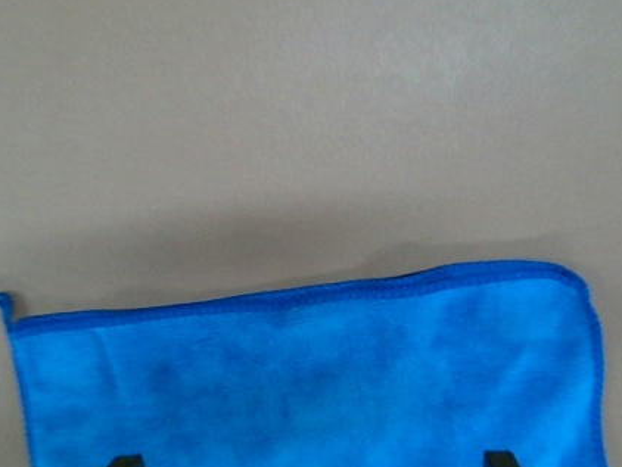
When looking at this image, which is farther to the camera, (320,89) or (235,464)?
(235,464)

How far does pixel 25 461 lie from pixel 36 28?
206mm

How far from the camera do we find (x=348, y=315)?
0.26 metres

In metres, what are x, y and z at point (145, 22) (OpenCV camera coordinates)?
(-0.071, -0.090, 0.253)

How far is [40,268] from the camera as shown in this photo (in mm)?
273

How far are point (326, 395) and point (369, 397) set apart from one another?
0.02 meters

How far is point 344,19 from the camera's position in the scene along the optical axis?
0.25m

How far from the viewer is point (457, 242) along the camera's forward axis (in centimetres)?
26.1

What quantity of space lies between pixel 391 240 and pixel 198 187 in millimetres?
92

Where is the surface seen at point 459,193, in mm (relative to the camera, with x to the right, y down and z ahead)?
(68, -18, 257)

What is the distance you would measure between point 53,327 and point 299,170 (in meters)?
0.14

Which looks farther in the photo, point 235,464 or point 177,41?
point 235,464

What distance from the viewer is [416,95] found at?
0.819 feet

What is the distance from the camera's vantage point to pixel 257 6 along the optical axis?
0.25 meters

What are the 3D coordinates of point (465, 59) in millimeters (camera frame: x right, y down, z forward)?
(67, -75, 245)

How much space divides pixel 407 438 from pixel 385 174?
12.5 centimetres

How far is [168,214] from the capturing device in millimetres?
269

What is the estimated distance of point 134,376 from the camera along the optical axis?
0.27 metres

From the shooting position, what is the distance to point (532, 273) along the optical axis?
0.25m

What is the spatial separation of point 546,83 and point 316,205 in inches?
4.52
